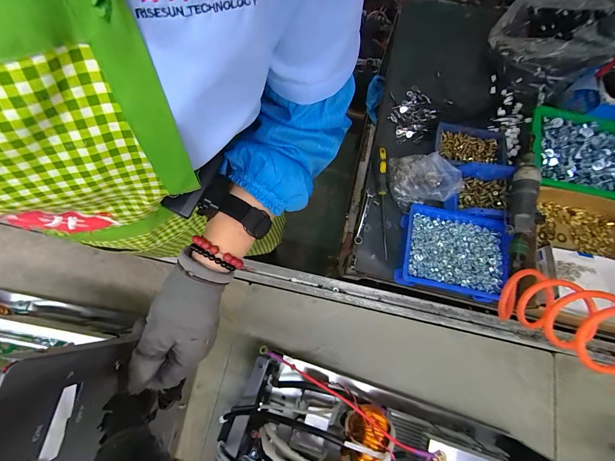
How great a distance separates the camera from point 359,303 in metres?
0.564

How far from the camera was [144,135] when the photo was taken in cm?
16.3

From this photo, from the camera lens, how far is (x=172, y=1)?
0.129 metres

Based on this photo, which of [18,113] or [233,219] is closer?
[18,113]

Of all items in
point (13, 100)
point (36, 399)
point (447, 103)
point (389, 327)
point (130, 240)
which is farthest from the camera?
point (447, 103)

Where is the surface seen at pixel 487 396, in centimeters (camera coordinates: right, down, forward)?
(32.5, 29.9, 51.8)

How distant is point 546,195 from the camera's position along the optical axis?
1.859ft

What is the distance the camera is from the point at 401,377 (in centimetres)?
53.6

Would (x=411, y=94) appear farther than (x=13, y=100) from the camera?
Yes

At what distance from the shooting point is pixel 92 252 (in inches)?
22.76

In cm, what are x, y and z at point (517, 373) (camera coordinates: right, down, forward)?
(38.3, 26.2, 52.7)

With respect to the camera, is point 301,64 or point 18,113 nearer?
point 18,113

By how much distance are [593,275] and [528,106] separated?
1.244ft

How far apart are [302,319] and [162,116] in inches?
18.22

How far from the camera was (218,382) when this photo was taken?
1.719 ft

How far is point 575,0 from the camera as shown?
1.950 ft

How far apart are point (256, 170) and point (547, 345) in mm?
628

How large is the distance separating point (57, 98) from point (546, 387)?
2.472 ft

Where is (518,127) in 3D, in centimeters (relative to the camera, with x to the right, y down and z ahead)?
(45.6, -22.2, 62.0)

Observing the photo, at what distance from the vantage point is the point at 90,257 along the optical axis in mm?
577

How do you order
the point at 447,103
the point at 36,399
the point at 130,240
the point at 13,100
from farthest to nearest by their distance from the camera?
the point at 447,103 > the point at 130,240 > the point at 36,399 > the point at 13,100

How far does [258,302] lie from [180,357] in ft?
0.952

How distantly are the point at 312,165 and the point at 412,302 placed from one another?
0.393m
